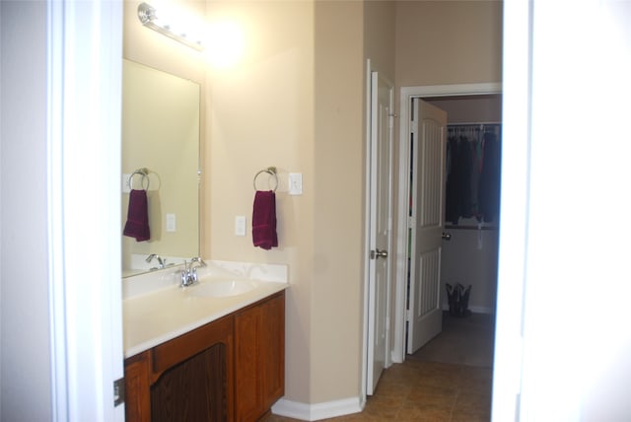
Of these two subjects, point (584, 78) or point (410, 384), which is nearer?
point (584, 78)

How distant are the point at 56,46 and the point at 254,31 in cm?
195

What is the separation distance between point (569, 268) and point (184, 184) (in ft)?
7.31

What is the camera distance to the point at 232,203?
2723 mm

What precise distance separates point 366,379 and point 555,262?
2.37 meters

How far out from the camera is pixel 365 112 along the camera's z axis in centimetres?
269

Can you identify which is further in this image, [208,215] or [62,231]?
[208,215]

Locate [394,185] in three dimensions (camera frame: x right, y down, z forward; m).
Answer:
(0.61, -0.19, 3.47)

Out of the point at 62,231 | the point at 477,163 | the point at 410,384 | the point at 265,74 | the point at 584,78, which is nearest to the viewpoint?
the point at 584,78

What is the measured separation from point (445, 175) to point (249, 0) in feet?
8.23

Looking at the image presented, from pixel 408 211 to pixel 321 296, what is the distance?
4.06 ft

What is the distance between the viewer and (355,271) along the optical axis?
268cm

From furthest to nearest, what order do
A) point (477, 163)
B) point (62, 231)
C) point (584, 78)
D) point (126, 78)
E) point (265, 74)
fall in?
point (477, 163)
point (265, 74)
point (126, 78)
point (62, 231)
point (584, 78)

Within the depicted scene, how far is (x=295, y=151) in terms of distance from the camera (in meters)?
2.59

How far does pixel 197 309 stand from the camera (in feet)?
6.56

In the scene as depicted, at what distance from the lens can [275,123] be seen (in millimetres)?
2615

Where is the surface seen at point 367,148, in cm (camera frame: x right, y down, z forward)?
(31, -38, 274)

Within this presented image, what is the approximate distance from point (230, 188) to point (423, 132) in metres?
1.72

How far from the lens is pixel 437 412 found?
2.73 m

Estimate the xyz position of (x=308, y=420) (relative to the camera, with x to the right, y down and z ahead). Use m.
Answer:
(-0.04, 1.21, 2.60)

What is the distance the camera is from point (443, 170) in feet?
13.5

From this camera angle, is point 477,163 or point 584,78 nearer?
point 584,78

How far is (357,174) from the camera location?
2.65 meters
